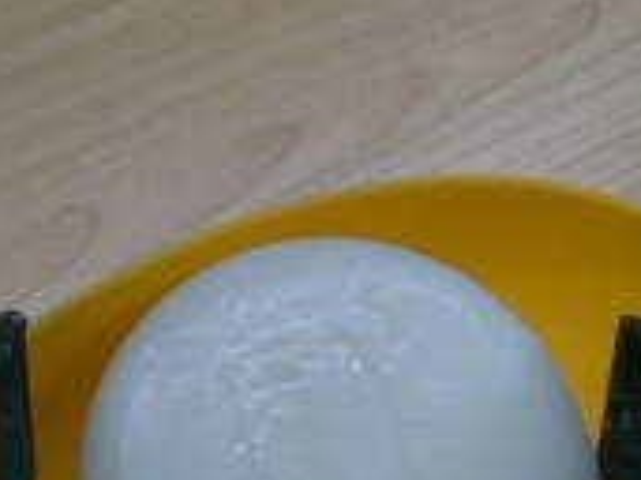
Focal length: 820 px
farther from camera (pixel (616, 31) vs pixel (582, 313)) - pixel (616, 31)
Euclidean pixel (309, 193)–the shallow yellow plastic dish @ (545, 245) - 7 centimeters
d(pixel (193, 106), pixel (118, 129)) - 2 centimeters
